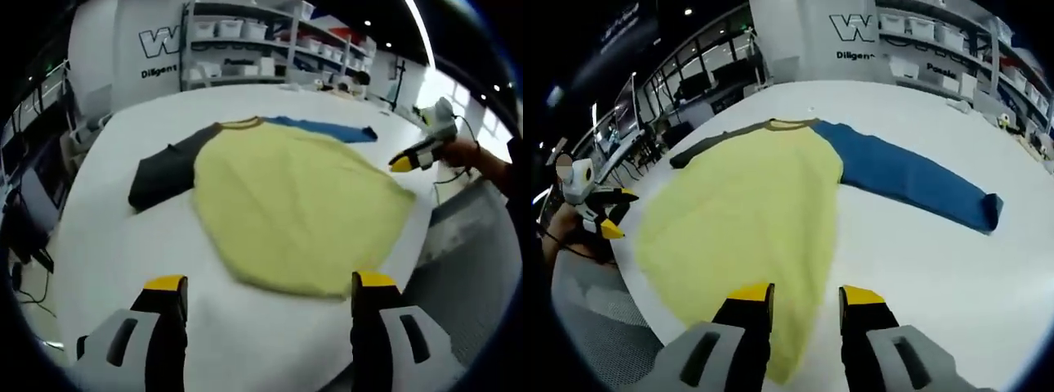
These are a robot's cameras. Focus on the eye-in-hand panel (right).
What's the depth to the blue sleeve seen at (918, 182)? Answer in a sentence.
It's 196 mm away.

The shirt seen at (753, 213) or the table seen at (926, 271): which one is farther away from the camera? Answer in a sentence.
It's the shirt.

Roughly how far is the shirt seen at (753, 213) from the spot at (928, 258) in the actual scene? Answer in a sentence.
My estimate is 208 mm.

